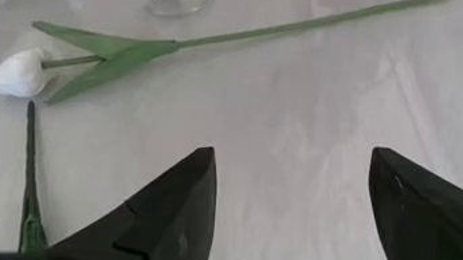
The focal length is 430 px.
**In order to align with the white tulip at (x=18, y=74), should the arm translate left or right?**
left

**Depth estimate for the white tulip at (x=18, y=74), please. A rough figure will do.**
about 11 in

